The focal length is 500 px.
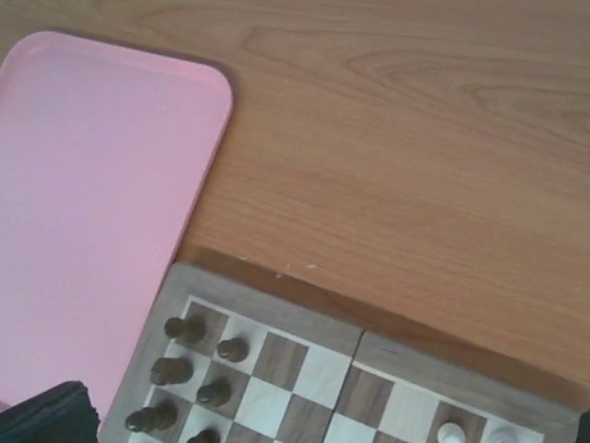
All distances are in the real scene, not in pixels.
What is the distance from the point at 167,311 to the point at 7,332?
14.5cm

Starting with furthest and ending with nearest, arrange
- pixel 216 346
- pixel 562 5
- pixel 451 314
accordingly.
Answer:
pixel 562 5
pixel 451 314
pixel 216 346

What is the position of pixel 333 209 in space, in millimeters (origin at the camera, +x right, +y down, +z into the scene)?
(29, -9, 372)

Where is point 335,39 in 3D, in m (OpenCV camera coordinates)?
(0.034, -0.148, 0.410)

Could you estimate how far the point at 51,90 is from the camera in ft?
1.499

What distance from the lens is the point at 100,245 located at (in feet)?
1.327

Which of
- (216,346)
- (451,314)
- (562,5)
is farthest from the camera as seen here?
(562,5)

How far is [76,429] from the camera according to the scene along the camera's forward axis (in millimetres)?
86

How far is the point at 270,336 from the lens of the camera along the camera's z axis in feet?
1.086

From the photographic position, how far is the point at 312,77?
40.6cm

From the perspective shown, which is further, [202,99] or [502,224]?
[202,99]

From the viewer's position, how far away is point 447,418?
0.293 meters

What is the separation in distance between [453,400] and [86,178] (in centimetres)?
32.9

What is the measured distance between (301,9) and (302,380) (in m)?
0.299

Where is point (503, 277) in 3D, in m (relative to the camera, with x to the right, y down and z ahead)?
(0.142, 0.038, 0.331)

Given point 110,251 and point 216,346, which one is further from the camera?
point 110,251

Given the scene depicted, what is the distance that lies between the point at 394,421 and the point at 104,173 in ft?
0.972

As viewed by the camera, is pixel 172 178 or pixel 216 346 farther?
pixel 172 178

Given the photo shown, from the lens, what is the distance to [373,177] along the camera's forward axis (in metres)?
0.371

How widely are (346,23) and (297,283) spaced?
0.708 ft

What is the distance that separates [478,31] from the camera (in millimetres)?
385

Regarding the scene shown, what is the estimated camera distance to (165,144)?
0.416 meters

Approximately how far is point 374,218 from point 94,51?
11.41 inches
